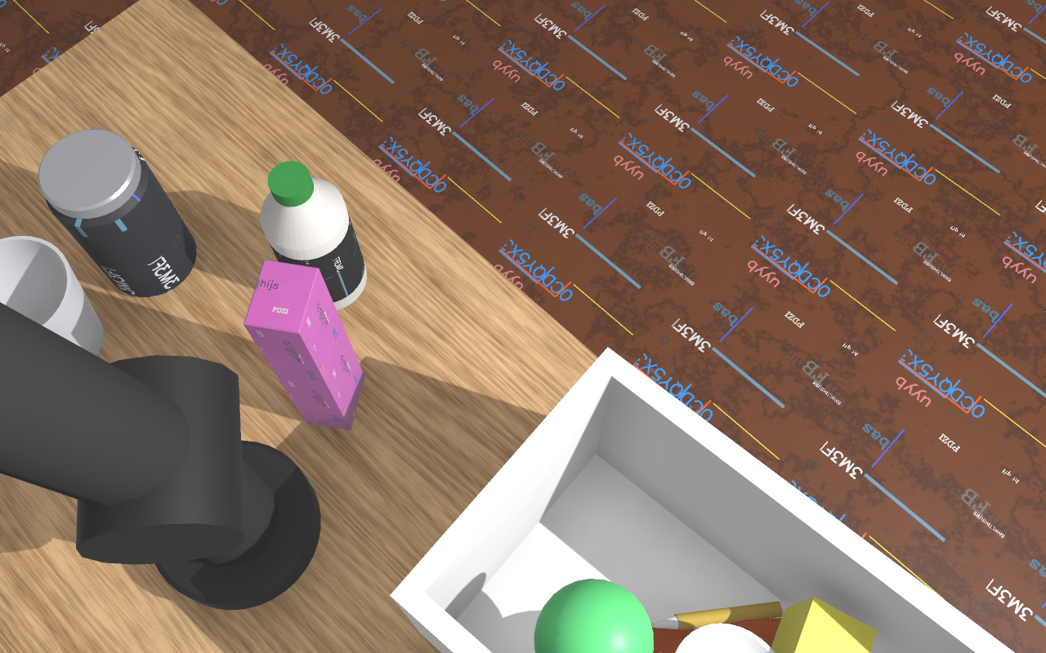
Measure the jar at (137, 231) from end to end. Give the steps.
Physical span ≈ 14.9 cm
Edges: (60, 140), (180, 282)
Span in the image = √((180 − 60)² + (282 − 140)²) = 186 px
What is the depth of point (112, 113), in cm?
91.4
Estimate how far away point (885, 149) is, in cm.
177.0
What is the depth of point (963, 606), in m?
1.451
